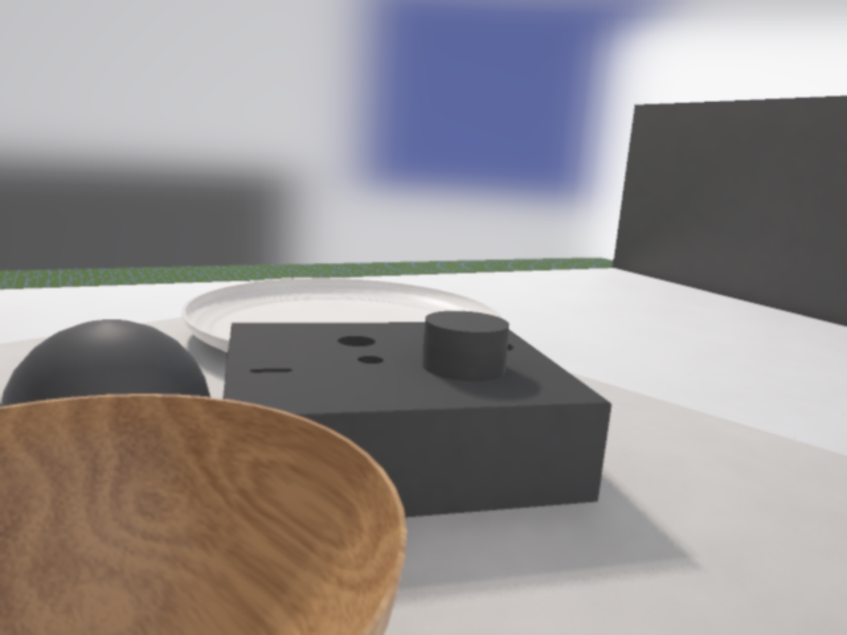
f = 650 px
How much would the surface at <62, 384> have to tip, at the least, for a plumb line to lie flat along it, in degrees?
40
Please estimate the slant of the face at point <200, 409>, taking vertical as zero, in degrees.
7
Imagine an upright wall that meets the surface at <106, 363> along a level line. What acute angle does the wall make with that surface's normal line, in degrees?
37
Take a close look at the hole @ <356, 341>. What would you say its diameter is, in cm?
1.8
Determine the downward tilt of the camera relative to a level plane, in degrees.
14
